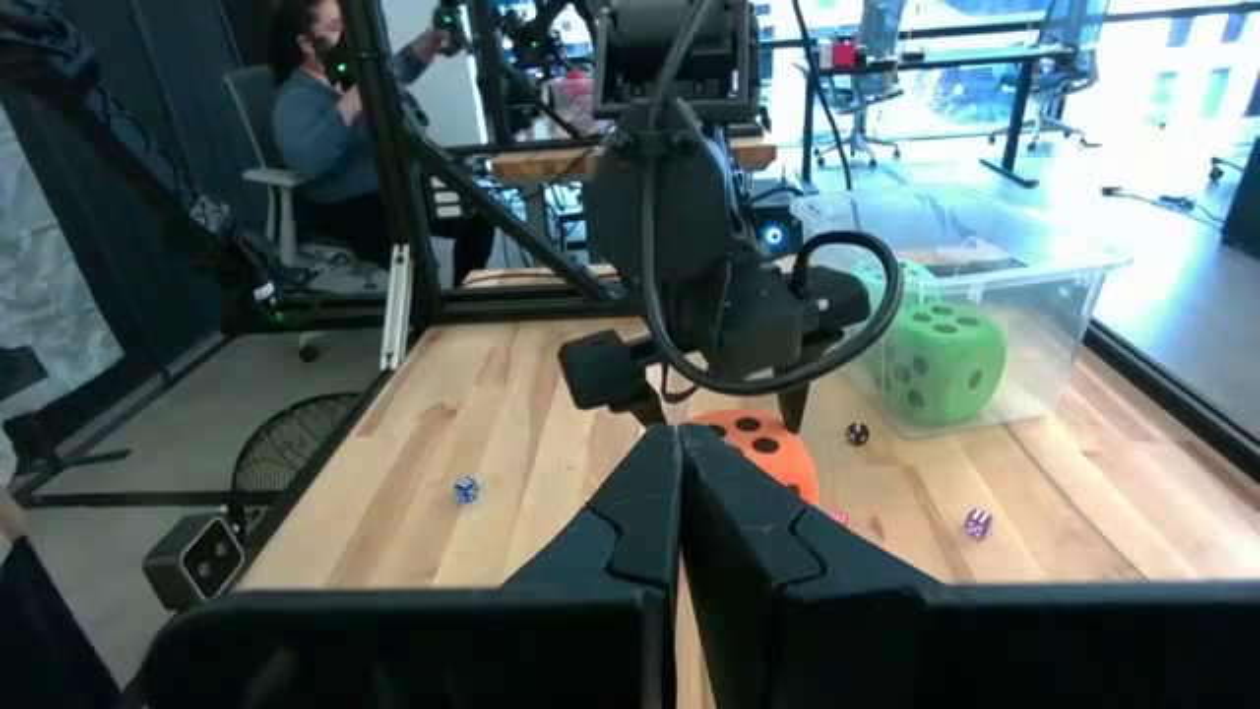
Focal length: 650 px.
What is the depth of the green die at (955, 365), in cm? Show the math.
Real size: about 8.8 cm
Opposite edges: (885, 359), (1002, 370)
Size in pixels = sqrt((1002 - 885)^2 + (370 - 359)^2) = 118 px
Distance = focal length * real size / size in pixels = 650 * 8.8 / 118 = 48.5 cm
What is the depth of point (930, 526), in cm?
44.2
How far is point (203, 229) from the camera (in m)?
0.741
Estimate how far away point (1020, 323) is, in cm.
48.5
